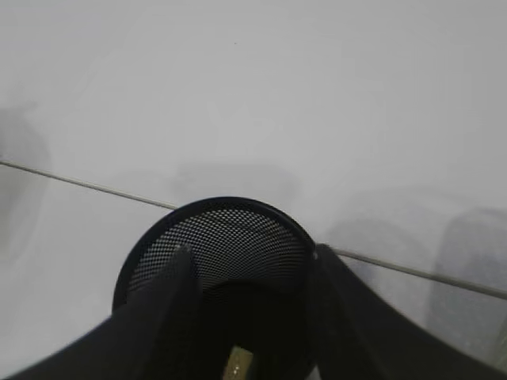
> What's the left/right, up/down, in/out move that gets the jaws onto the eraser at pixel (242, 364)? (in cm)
left 0.4 cm, then down 10.5 cm, then forward 4.8 cm
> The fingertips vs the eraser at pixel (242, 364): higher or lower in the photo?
higher
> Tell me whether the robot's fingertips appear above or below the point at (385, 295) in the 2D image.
above
